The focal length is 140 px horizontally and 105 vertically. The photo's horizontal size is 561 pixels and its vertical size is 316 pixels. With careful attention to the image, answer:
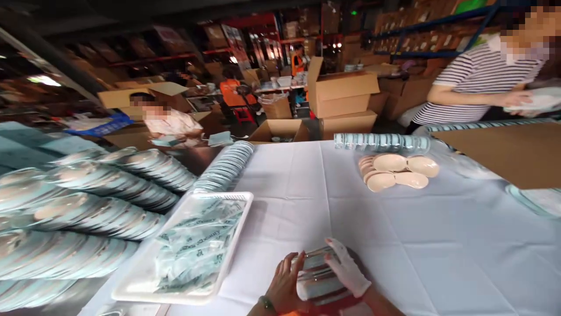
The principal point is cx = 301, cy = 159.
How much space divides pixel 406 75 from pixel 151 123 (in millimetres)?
4029

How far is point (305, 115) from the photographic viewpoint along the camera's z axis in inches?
128.57

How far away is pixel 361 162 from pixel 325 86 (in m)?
1.213

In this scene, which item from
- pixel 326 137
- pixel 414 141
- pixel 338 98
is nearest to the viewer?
pixel 414 141

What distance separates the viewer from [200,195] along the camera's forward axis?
678mm

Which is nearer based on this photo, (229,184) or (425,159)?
(425,159)

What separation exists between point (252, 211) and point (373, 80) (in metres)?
1.844

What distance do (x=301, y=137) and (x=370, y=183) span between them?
1241 millimetres

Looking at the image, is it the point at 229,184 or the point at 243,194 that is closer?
the point at 243,194

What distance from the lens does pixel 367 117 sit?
5.794 ft

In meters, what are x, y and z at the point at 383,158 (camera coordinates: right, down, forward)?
(0.381, -0.004, 0.647)

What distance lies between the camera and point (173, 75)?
3151 mm

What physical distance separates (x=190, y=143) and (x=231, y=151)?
1.107m

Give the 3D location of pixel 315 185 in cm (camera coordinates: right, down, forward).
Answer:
(7.8, 19.0, 75.7)

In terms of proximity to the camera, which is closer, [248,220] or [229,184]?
[248,220]

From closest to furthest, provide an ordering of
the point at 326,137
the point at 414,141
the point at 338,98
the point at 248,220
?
the point at 248,220
the point at 414,141
the point at 338,98
the point at 326,137

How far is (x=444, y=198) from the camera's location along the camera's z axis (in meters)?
0.694

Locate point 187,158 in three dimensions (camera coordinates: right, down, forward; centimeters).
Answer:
(-139.0, -1.8, 169.3)

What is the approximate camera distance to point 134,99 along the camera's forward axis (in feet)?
3.739

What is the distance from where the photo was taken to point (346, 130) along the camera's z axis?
1.924 meters

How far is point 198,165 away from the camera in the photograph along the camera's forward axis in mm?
1826

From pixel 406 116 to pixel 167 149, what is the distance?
127.63 inches

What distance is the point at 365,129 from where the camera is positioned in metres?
1.911
